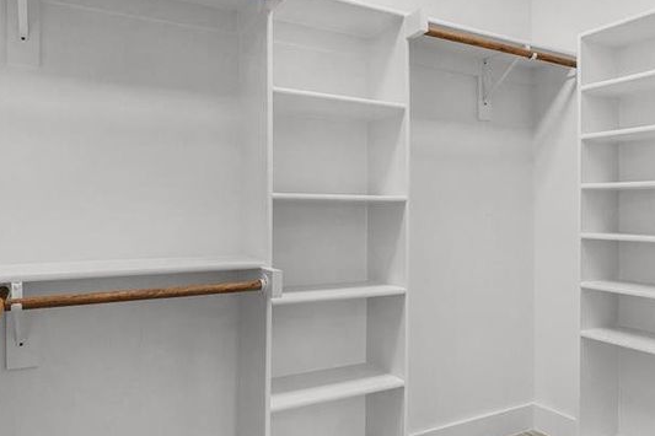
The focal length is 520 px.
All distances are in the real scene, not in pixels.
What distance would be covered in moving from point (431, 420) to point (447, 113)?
4.90ft

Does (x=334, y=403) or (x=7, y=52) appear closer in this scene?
(x=7, y=52)

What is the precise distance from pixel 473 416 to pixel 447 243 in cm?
89

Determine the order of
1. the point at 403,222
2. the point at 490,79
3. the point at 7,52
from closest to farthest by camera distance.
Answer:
the point at 7,52 → the point at 403,222 → the point at 490,79

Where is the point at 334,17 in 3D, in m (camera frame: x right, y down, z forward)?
(0.03, -0.80, 2.05)

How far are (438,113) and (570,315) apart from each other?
122 centimetres

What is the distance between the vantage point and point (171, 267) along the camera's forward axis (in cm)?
162

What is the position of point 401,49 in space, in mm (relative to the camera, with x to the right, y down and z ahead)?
(294, -673, 2059)

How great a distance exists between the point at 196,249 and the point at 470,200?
1.42m

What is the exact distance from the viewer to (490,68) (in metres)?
2.62

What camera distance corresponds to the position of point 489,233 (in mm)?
2708

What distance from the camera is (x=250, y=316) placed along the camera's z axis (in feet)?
6.30

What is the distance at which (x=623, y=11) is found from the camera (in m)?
2.42

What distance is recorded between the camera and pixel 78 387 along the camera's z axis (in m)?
1.77

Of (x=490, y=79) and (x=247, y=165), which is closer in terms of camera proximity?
(x=247, y=165)

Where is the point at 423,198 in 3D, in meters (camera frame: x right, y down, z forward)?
(0.46, -0.10, 2.51)

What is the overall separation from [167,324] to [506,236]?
1780 millimetres

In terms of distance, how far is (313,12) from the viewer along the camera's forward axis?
200 centimetres

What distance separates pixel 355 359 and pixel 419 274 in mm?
517

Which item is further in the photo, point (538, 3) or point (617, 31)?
point (538, 3)

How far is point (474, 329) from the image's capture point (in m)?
2.66

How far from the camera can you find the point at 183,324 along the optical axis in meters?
1.92

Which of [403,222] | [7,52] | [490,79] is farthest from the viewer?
[490,79]
